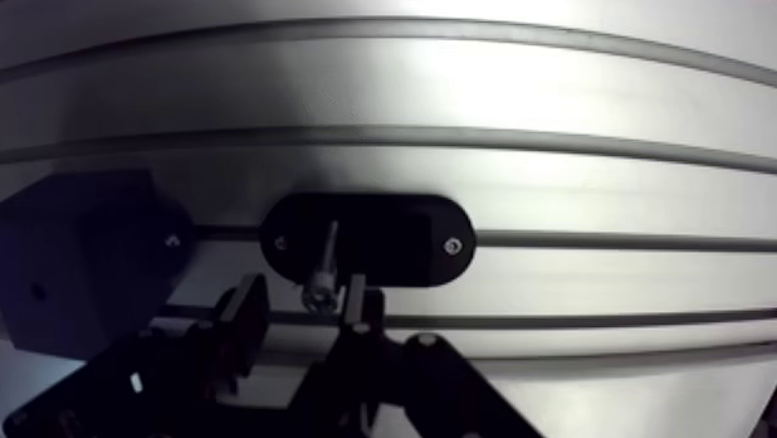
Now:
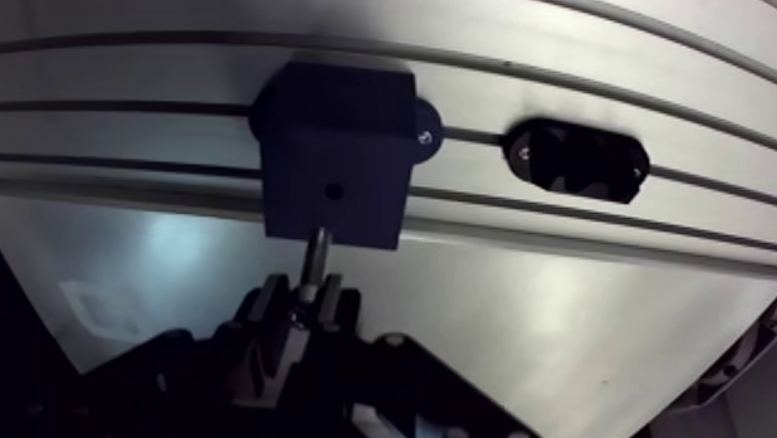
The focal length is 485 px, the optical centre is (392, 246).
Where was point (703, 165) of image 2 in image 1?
[580, 214]
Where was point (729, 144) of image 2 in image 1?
[611, 171]
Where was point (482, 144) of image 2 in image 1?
[244, 242]
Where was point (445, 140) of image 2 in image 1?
[203, 243]
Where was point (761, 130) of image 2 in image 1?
[655, 137]
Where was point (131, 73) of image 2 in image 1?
out of view
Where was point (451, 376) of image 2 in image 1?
on the gripper
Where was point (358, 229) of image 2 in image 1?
[73, 339]
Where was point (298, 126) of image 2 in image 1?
out of view
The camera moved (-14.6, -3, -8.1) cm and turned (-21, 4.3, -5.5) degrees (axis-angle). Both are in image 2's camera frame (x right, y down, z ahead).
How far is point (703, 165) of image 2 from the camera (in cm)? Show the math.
Same point in image 1: (580, 214)
Lens distortion: too large to triangulate
Depth ≈ 29.7 cm
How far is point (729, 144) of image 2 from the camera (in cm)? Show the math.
Same point in image 1: (611, 171)
Lens distortion: too large to triangulate
Depth ≈ 28.1 cm
